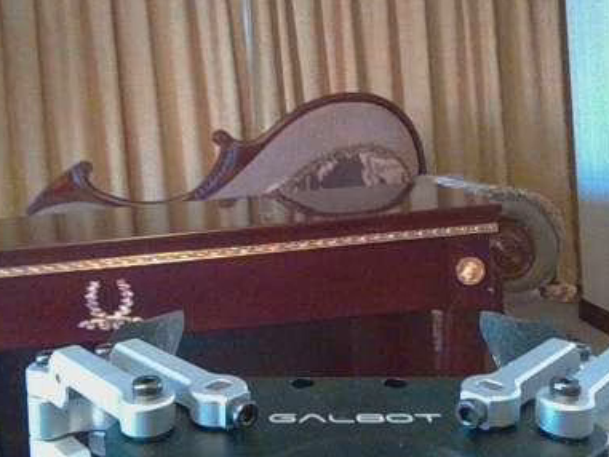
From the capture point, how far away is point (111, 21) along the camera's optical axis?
2.900 meters

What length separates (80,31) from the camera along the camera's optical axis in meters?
2.898

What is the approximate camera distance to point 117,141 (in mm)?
2985

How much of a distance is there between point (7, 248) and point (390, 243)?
569 millimetres

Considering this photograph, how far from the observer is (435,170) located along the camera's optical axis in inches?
123.37

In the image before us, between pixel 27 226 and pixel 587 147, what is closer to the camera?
pixel 27 226

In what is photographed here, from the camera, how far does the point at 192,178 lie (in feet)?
9.965

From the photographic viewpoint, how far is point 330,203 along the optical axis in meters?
1.127

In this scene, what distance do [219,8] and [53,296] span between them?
2309mm

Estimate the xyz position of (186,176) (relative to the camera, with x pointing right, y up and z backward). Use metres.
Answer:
(-0.577, 0.256, -3.038)

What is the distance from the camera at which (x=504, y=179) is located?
3.065 metres

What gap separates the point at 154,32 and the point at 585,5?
191.7 cm

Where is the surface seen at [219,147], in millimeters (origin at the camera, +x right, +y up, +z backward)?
(-343, 329, -2516)

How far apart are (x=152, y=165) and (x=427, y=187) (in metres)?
2.046

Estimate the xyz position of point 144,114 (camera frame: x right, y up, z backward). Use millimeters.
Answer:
(-769, 552, -2973)

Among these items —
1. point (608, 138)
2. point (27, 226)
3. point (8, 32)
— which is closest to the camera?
point (27, 226)

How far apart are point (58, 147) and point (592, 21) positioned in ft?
7.989

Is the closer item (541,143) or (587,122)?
(587,122)

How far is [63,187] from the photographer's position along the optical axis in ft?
8.121

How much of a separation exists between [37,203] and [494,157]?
211.3cm

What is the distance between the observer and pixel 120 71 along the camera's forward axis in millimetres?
2936

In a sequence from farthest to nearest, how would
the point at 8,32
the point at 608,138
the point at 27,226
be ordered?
the point at 8,32, the point at 608,138, the point at 27,226

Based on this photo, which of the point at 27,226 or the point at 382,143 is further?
the point at 382,143
